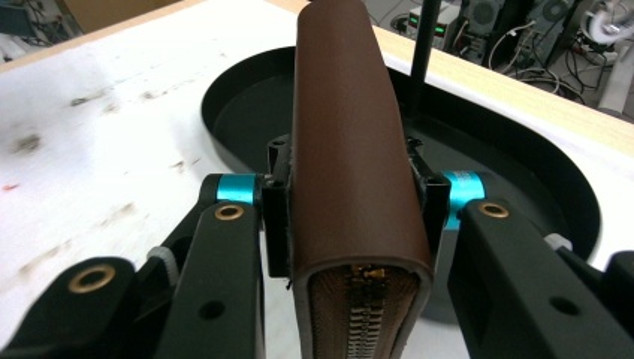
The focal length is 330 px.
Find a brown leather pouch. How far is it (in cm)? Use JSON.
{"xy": [362, 272], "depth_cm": 7.6}
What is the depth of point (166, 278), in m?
0.071
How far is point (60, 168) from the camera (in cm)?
27.1
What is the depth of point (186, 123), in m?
0.299
